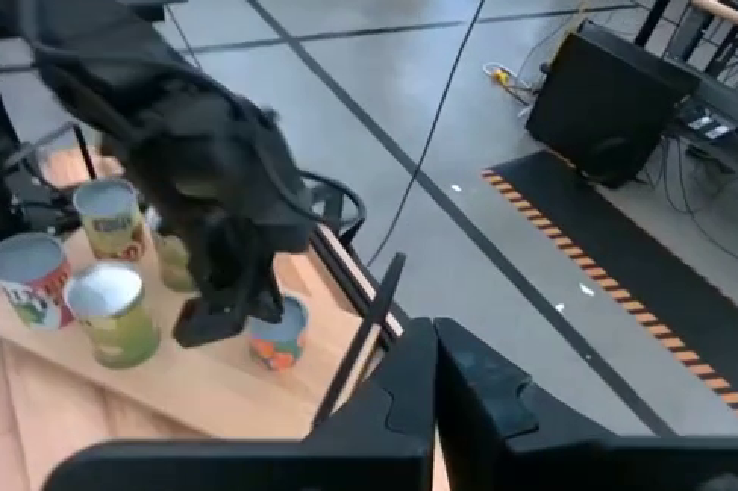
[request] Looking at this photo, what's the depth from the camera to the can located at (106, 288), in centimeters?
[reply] 46.7
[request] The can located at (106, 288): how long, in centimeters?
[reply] 10.8
